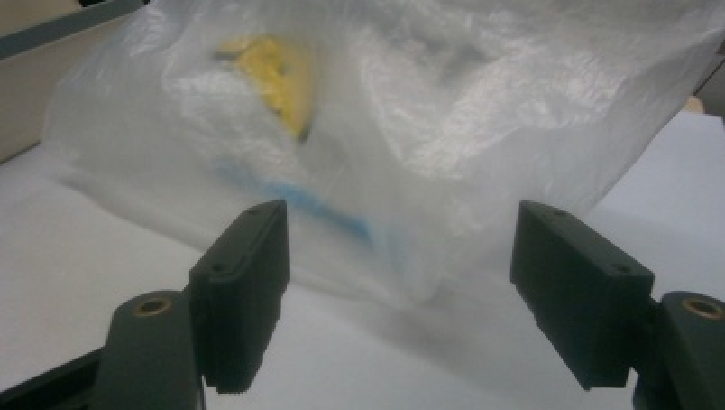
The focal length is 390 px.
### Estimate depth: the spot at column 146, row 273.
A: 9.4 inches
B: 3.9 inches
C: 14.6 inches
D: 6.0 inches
A: 9.4 inches

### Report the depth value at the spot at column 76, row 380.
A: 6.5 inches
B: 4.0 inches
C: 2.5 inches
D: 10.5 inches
C: 2.5 inches

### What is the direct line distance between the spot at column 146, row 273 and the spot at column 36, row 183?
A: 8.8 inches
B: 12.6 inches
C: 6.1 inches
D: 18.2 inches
C: 6.1 inches

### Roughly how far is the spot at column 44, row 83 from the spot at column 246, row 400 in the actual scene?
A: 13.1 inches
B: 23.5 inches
A: 13.1 inches

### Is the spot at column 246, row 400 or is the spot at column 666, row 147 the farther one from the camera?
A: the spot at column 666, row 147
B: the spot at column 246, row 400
A: the spot at column 666, row 147

